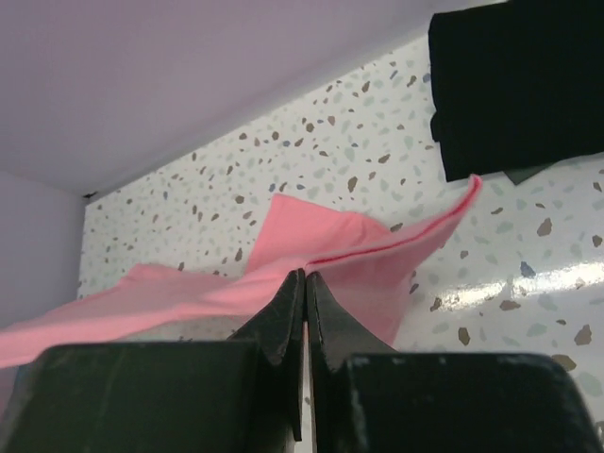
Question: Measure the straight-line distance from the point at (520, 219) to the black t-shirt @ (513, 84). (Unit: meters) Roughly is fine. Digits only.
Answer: 0.16

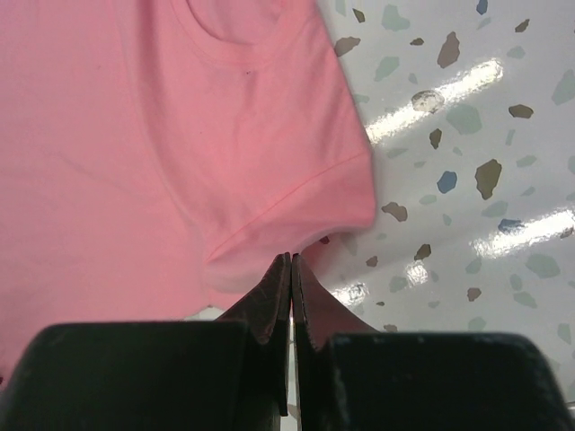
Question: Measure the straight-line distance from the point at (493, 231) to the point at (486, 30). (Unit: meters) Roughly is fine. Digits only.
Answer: 0.13

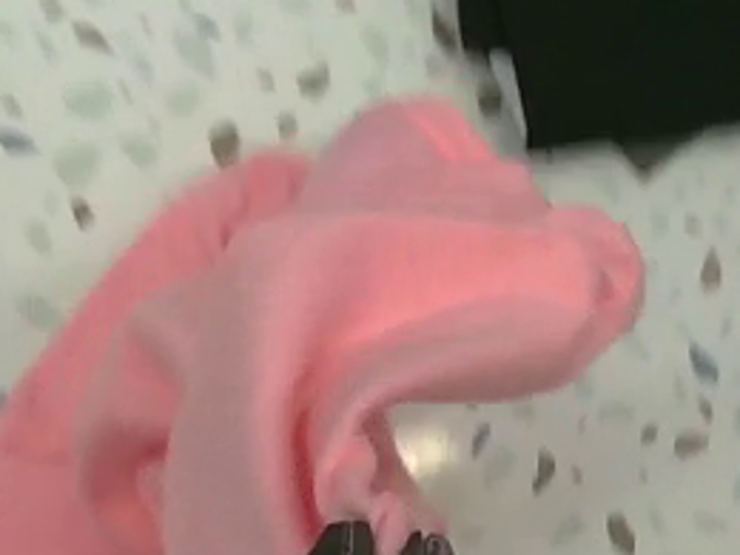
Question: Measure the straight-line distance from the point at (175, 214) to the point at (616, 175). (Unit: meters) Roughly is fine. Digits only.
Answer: 0.23

